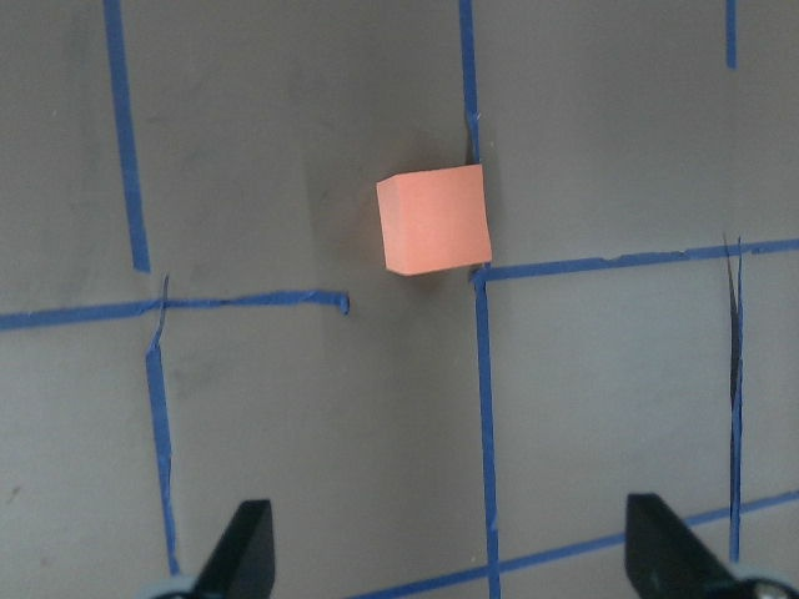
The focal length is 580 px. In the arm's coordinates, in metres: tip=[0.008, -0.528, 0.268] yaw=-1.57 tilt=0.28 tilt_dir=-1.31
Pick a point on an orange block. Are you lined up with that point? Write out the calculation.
Orange block: at (433, 224)
Spot straight below the gripper: (325, 372)
Gap right in the picture ≈ 0.063 m
Gap up in the picture ≈ 0.099 m
Picture right, in the arm's axes = (cos(yaw), sin(yaw)) = (cos(-1.57), sin(-1.57)) = (0.001, -1.000)
Picture up, in the arm's axes = (-sin(yaw), cos(yaw)) = (1.000, 0.001)
Move = gap right × picture right + gap up × picture up = 0.063 × (0.001, -1.000) + 0.099 × (1.000, 0.001) = (0.099, -0.063) m
Target = tip + move = (0.008, -0.528) + (0.099, -0.063) = (0.107, -0.591) m
Length of the move = √(0.099² + (-0.063)²) = 0.117 m
Lined up (within 0.02 m)? 0.117 ≥ 0.02, so no
